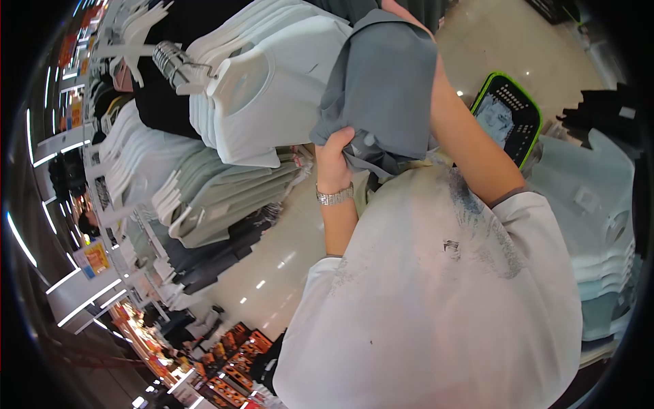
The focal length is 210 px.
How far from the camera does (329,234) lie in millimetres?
386

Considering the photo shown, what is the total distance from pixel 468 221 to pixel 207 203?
72.8 centimetres

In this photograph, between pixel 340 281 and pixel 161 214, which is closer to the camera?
pixel 340 281

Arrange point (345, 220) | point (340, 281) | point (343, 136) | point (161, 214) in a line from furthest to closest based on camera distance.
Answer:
point (161, 214) → point (345, 220) → point (340, 281) → point (343, 136)

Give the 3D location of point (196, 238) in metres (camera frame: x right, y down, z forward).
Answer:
(-0.549, 0.136, 0.745)

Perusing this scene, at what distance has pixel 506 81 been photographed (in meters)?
0.59

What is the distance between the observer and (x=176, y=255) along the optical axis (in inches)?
31.41

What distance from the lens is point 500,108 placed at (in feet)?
2.52

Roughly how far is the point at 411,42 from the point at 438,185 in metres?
0.22

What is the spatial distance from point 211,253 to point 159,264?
1.126ft

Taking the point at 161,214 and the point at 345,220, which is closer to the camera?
the point at 345,220

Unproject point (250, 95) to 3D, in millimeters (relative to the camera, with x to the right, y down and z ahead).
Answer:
(-173, -245, 396)

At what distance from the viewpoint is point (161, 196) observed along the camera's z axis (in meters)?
0.55

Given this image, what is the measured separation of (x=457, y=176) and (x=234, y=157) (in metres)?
0.50

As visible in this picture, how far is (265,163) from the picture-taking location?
65.4cm

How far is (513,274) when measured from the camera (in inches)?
5.84

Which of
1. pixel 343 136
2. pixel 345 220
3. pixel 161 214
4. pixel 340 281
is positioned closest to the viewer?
pixel 343 136

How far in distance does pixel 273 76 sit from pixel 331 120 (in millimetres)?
252

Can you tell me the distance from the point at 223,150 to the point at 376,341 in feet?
1.65

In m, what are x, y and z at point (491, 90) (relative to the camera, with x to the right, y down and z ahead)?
(0.921, -0.651, 0.775)

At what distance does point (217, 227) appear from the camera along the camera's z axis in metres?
0.83

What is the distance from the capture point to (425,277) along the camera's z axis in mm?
189
